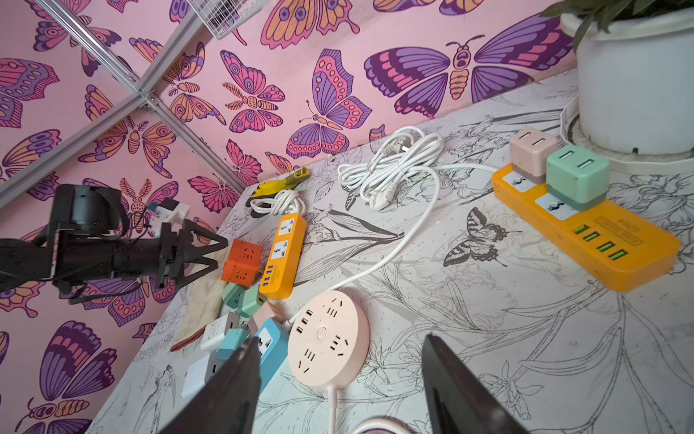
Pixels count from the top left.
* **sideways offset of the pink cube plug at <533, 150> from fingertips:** right 19.6 cm
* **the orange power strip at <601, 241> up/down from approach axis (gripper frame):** down 2.6 cm
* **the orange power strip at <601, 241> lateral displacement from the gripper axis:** right 22.5 cm
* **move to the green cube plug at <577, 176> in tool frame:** right 20.5 cm / up 2.0 cm / forward 14.2 cm
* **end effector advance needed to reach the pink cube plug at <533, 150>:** 18.9 cm
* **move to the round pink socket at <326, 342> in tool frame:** left 1.9 cm / down 17.8 cm / forward 13.9 cm
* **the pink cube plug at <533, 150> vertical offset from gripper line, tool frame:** up 3.0 cm
